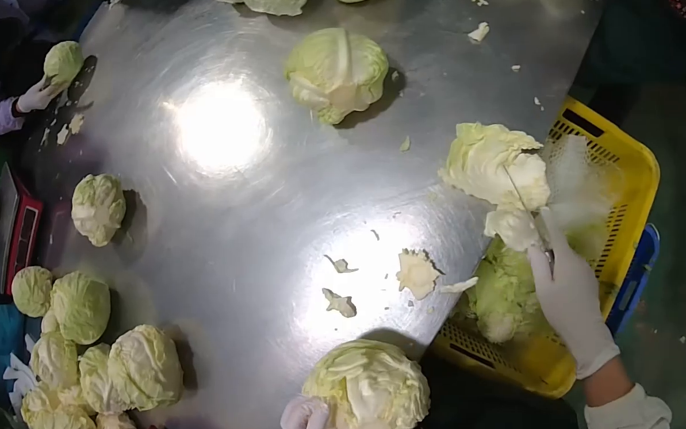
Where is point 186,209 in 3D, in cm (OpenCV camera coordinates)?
(-26.9, -1.1, 56.4)

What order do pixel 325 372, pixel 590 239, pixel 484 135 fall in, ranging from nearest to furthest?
1. pixel 325 372
2. pixel 484 135
3. pixel 590 239

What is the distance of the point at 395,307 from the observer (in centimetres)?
44.0

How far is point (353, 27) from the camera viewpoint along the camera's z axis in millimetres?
546

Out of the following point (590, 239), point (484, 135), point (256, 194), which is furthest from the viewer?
point (590, 239)

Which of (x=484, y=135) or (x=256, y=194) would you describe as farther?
(x=256, y=194)

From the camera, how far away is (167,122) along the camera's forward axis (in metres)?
0.59

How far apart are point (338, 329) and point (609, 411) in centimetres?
34.9

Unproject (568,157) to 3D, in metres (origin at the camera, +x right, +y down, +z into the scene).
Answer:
(0.533, -0.146, 0.717)

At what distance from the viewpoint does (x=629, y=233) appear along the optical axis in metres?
0.58

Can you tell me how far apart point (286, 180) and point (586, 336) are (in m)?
0.43

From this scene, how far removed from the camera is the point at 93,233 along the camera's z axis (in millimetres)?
560

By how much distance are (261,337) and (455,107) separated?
1.426ft

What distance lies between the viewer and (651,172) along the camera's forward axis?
1.906ft

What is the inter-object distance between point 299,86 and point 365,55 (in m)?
0.09

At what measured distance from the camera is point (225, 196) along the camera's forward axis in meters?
0.54

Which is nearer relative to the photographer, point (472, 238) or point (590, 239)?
point (472, 238)

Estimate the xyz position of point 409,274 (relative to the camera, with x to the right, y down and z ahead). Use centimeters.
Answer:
(8.2, 7.5, 43.1)

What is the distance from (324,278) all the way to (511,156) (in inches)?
11.62

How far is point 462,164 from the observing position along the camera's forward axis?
0.42 m

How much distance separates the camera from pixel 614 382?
241mm

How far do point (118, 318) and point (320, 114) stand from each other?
0.59 m
